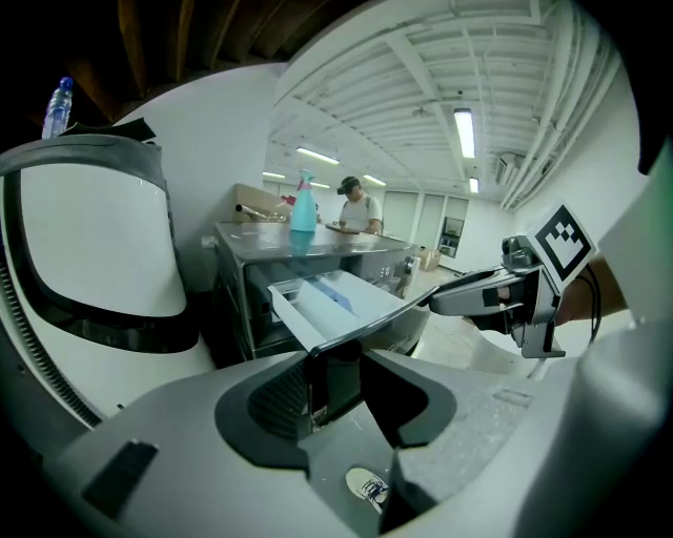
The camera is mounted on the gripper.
Tell me the distance between the camera and pixel <393, 148>. I need it in centimetres. Number only.
284

Tell me the distance between the camera and pixel <449, 169>. I need it in centimetres. Number only.
298

Tell me the distance between the camera and pixel <427, 234>. I need it in centimetres. Number only.
497

Tell me the distance between the camera and pixel <308, 209>. I need it in centimetres. Number only.
47

Tell me the distance between the camera and pixel <303, 306>. I need it in centimetres. Number only.
25

Tell me the distance between the camera and pixel <443, 179>. I need it in centimetres. Number only.
362

